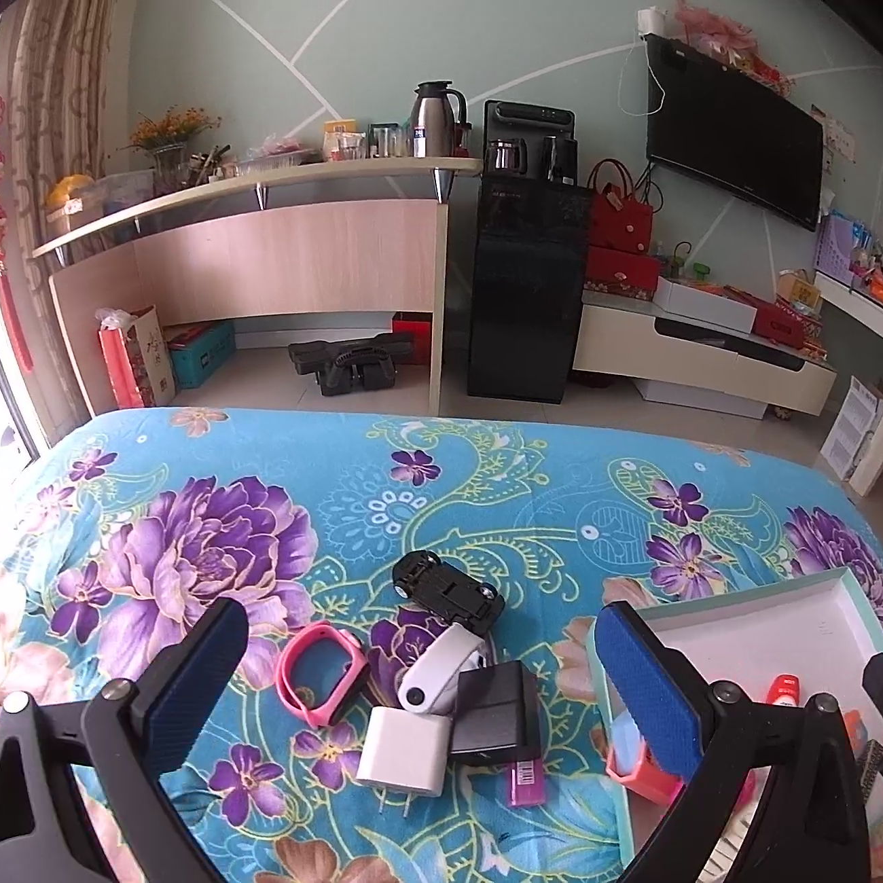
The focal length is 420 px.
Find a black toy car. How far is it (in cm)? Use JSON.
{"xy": [448, 593], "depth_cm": 24.9}
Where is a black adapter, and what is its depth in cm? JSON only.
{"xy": [496, 710], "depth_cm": 18.1}
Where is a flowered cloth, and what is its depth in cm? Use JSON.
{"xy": [289, 462], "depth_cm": 37.1}
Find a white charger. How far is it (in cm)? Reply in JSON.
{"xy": [405, 751], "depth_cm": 17.1}
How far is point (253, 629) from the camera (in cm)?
24.4
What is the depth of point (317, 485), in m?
0.348
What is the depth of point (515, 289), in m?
1.090
